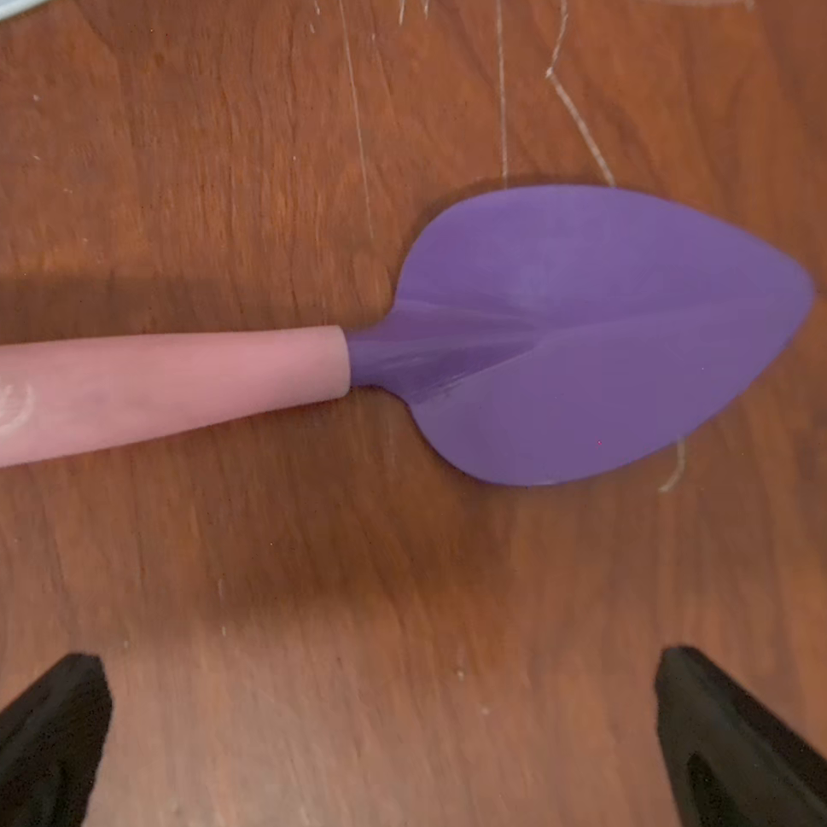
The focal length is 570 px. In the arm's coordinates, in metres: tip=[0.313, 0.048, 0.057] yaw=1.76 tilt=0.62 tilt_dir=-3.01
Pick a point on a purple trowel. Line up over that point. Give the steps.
Purple trowel: at (590, 312)
Going straight down, the gripper lands at: (381, 610)
Error right in the image: about 0.053 m
Error up in the image: about 0.071 m
Image right, in the arm's axes = (cos(yaw), sin(yaw)) = (cos(1.76), sin(1.76)) = (-0.188, 0.982)
Image up, in the arm's axes = (-sin(yaw), cos(yaw)) = (-0.982, -0.188)
Move = error right * image right + error up * image up = 0.053 * (-0.188, 0.982) + 0.071 * (-0.982, -0.188) = (-0.080, 0.039) m
Target = tip + move = (0.313, 0.048) + (-0.080, 0.039) = (0.233, 0.087) m
Length of the move = sqrt((-0.080)^2 + 0.039^2) = 0.089 m
Lined up to begin with (within 0.02 m)? 0.089 >= 0.02, so no
